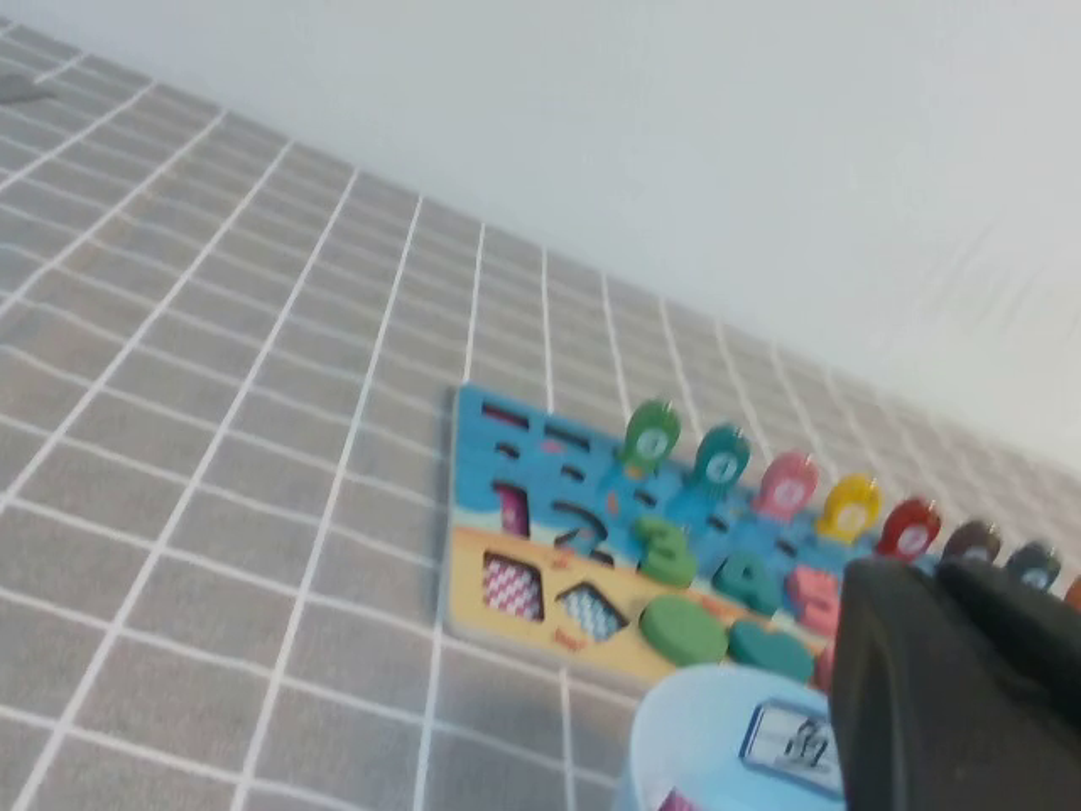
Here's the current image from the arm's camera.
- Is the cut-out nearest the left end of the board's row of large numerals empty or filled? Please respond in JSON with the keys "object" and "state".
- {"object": "leftmost large numeral cut-out", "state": "empty"}
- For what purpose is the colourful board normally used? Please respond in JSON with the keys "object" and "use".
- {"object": "colourful board", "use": "helping young children learn through play"}
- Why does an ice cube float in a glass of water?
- Ice floats because it is less dense than liquid water.
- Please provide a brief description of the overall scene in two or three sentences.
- A colourful children's puzzle board with numbers, shapes and small numbered pieces lies on a grey surface marked with a grid of white lines. A light blue round object with a label is in front of it, partly hidden by a dark object at the right edge. A plain pale wall is visible in the background.
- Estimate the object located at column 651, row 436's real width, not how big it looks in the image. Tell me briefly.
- Just about 1.0 inches.
